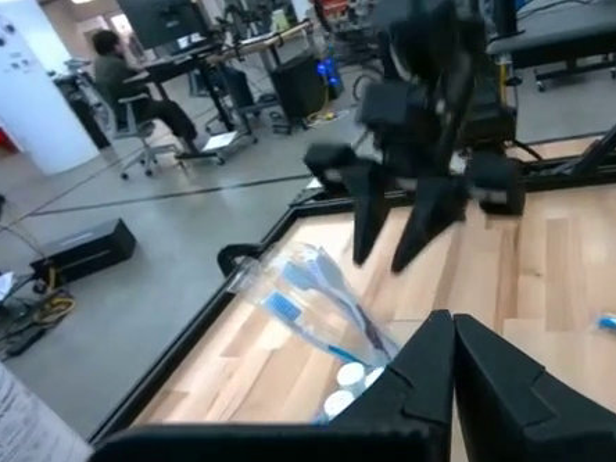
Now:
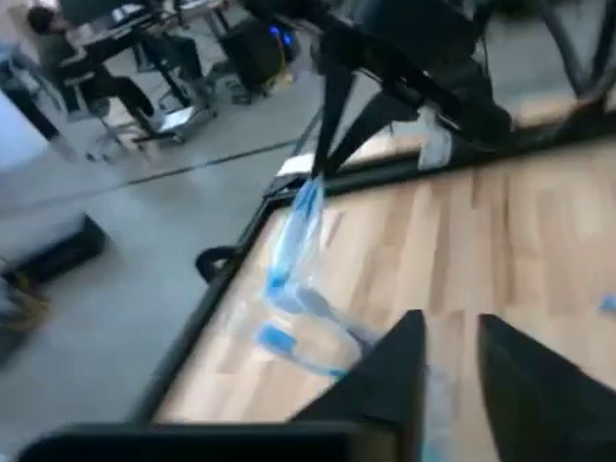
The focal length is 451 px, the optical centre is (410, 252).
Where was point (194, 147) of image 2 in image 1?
[232, 169]
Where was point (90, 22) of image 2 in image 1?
[154, 48]
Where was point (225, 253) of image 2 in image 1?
[246, 250]
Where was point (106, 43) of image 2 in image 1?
[165, 67]
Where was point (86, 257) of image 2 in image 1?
[116, 261]
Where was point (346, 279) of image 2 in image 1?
[357, 283]
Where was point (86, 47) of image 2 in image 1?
[148, 69]
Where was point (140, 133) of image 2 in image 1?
[184, 152]
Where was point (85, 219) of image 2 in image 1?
[118, 224]
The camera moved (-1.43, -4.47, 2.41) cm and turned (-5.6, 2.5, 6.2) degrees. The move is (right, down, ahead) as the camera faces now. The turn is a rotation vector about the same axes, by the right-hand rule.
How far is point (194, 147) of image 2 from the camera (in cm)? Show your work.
Match in image 1: (232, 169)
Lens distortion: small
With the camera's turn undone = (232, 169) rotated by (5.6, -2.5, -6.2) degrees = (194, 142)
Disparity in y = 142 - 147 = -5 px, too small to triangulate
Depth ≈ 379.1 cm
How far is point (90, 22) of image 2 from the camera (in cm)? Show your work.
Match in image 1: (154, 48)
Lens distortion: small
With the camera's turn undone = (154, 48) rotated by (5.6, -2.5, -6.2) degrees = (89, 19)
Disparity in y = 19 - 22 = -3 px, too small to triangulate
Depth ≈ 339.7 cm
